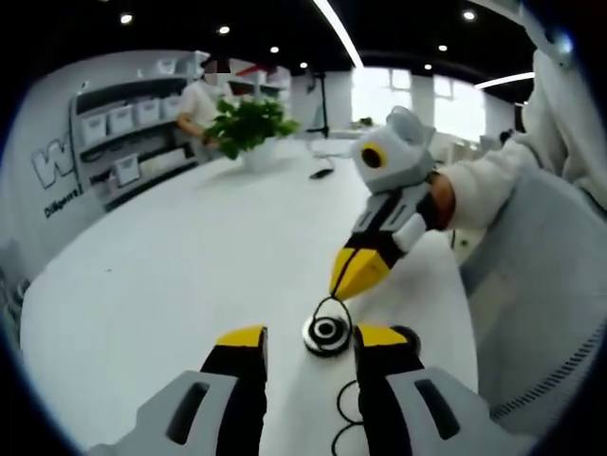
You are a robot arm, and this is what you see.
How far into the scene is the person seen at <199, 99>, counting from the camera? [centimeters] 110.5 cm
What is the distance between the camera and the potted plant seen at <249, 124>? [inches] 24.1 in
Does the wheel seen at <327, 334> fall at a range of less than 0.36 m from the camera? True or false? true
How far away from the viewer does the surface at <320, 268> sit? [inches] 10.3 in
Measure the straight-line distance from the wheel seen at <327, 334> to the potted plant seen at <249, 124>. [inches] 26.9 in
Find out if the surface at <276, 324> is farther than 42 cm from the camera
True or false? false
